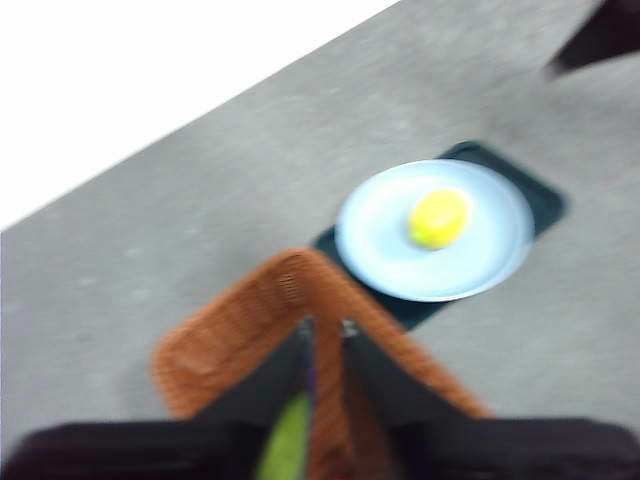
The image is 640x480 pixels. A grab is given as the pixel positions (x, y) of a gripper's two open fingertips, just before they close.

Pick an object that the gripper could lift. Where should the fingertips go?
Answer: [[411, 202], [464, 250]]

